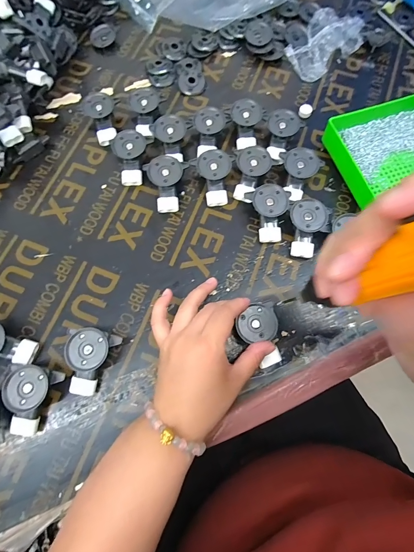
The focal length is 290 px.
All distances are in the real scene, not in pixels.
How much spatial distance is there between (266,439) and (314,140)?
17.09 inches

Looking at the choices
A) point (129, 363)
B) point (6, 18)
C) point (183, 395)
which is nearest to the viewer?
point (183, 395)

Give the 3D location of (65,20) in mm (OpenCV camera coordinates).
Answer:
(-224, -404, 450)

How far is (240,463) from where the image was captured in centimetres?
39.7

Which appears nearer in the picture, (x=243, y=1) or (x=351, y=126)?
(x=351, y=126)

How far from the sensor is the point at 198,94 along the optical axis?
1.418 ft

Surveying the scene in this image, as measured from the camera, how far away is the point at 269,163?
14.11 inches

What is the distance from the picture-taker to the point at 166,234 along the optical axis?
36.1 cm

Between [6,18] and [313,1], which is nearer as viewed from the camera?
[6,18]

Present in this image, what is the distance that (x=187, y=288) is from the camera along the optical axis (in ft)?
1.12

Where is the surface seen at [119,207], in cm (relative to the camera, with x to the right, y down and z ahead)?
(-11.5, -9.0, 37.3)

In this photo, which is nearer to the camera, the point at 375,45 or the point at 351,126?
the point at 351,126

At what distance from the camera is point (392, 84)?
1.421ft

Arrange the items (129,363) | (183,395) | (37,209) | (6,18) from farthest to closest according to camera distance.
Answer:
(6,18)
(37,209)
(129,363)
(183,395)

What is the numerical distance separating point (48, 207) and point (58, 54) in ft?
0.81

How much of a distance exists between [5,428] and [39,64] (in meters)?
0.47

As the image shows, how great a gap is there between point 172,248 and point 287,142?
222mm

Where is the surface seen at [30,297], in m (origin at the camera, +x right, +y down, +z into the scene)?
(-0.208, 0.025, 0.336)

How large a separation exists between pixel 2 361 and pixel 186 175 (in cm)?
30.9

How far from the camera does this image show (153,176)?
0.35 m

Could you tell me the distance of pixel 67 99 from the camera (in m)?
0.43

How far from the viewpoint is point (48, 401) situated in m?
0.30

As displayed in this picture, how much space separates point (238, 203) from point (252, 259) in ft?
0.27
